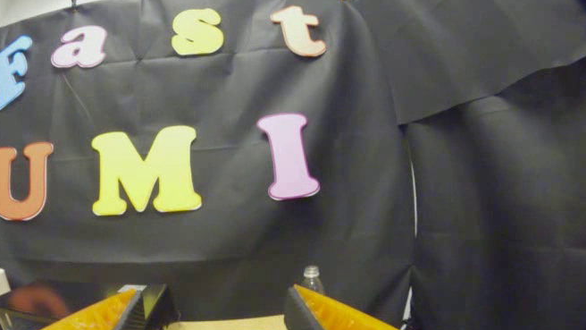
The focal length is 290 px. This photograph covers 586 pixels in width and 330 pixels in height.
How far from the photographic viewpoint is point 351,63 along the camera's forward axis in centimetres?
105.6

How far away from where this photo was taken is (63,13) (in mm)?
757

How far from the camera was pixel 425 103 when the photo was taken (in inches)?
35.17

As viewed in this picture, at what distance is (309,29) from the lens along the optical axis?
41.57 inches

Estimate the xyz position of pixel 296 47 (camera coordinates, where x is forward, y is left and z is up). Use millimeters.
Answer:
(1013, -39, 503)

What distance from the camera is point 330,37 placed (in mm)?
1065

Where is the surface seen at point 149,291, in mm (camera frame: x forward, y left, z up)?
(470, 275, -293)

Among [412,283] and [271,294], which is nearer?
[271,294]

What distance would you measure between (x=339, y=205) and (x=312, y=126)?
30.7 cm

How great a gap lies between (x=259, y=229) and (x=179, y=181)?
0.297 metres

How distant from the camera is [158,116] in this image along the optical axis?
0.840 meters

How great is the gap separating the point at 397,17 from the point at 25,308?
4.702 feet

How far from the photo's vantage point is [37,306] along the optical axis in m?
0.278

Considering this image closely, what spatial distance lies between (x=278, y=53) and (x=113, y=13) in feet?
2.289

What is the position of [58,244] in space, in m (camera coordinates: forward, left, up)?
(0.641, 0.724, -0.288)

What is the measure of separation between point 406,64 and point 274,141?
60.5 cm

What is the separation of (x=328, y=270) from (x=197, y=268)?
424 mm

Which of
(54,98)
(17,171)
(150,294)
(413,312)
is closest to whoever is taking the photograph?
(150,294)

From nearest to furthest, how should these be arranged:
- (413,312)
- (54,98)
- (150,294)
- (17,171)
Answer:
(150,294) < (17,171) < (54,98) < (413,312)

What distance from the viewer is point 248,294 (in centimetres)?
79.6

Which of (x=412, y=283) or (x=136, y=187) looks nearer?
(x=136, y=187)

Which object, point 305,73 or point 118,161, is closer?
point 118,161

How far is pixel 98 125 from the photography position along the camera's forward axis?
30.17 inches
